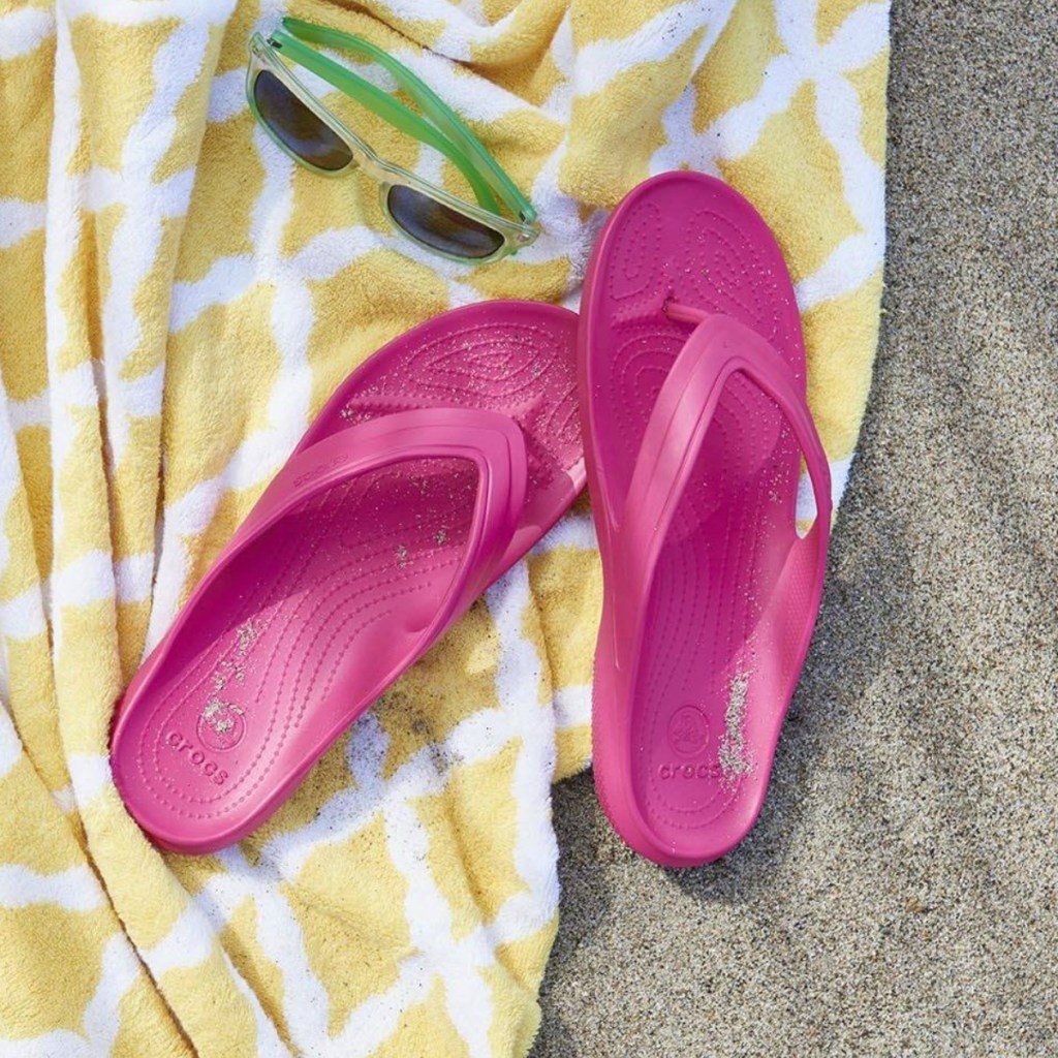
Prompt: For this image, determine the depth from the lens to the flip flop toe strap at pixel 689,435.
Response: ~656 mm.

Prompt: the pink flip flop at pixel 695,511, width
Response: ~92 mm.

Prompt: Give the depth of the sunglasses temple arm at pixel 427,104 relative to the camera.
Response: ~669 mm.

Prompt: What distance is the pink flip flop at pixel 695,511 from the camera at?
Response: ~721 mm.

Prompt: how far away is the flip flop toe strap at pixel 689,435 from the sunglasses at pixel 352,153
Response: ~168 mm.

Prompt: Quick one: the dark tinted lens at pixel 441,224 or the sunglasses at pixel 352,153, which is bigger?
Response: The sunglasses.

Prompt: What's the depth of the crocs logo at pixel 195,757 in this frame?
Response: ~698 mm.

